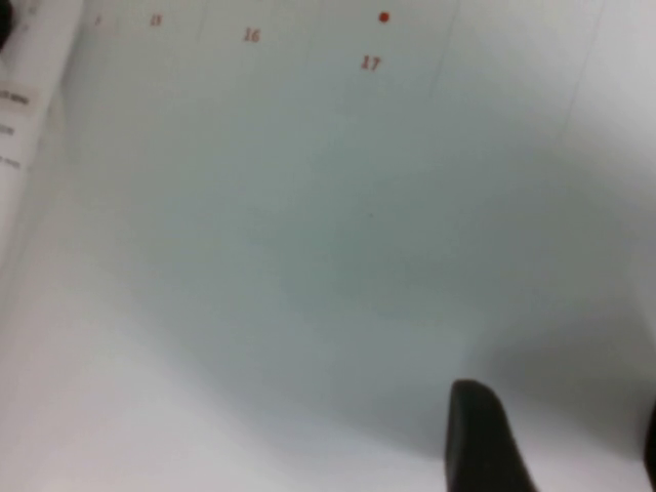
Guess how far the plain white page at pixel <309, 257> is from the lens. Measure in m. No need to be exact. About 0.15 meters.
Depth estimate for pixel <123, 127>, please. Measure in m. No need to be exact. About 0.18 meters.
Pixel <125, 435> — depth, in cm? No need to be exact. About 17 centimeters.
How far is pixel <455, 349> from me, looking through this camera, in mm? About 139 millimeters.
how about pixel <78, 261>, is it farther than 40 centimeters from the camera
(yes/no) No.
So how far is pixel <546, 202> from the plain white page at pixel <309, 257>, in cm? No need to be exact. About 6 centimeters.
